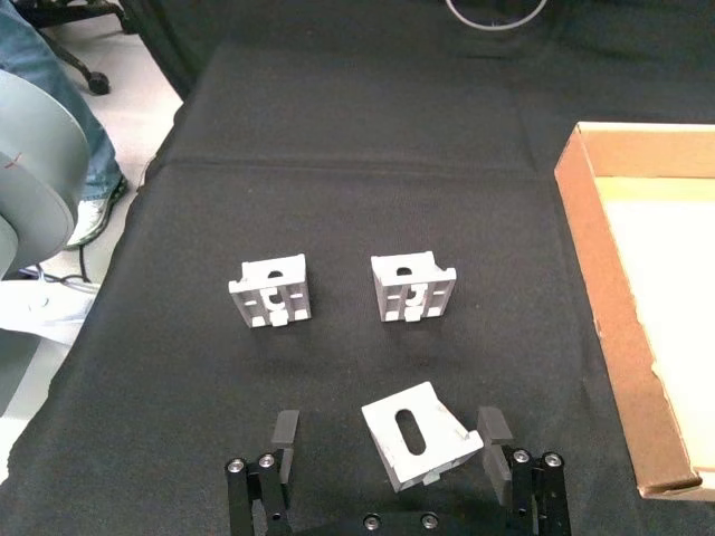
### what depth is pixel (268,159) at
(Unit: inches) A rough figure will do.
12

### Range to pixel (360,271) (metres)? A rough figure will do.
0.25

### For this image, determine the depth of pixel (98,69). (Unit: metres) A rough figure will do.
1.50

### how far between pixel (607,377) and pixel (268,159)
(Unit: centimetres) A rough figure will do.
24

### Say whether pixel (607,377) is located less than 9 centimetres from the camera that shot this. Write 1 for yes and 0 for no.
0

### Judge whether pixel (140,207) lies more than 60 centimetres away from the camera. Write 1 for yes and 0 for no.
0

